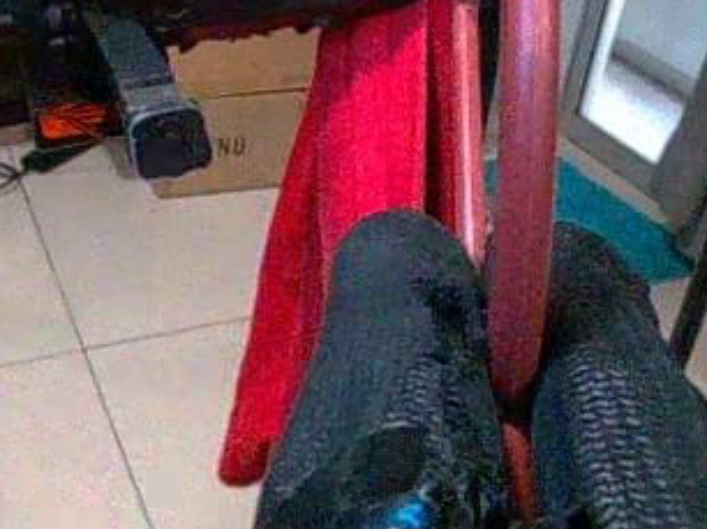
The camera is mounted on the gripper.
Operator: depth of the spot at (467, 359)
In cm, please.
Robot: 7.0
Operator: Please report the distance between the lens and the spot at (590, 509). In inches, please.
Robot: 2.4
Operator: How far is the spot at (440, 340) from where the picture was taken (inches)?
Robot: 2.7
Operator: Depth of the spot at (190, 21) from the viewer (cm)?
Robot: 15.9
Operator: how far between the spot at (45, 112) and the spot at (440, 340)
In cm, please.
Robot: 11.6
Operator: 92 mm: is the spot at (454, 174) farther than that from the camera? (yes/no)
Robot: Yes
